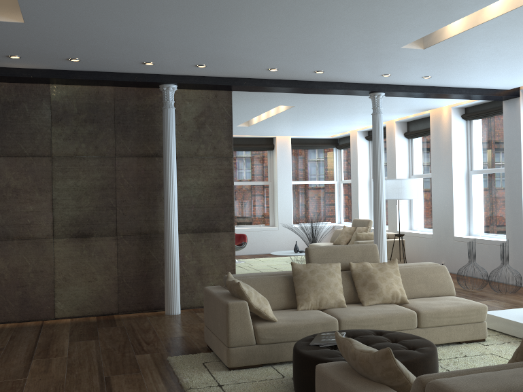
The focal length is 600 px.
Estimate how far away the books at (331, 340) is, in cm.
452.8
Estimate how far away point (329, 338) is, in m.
4.51
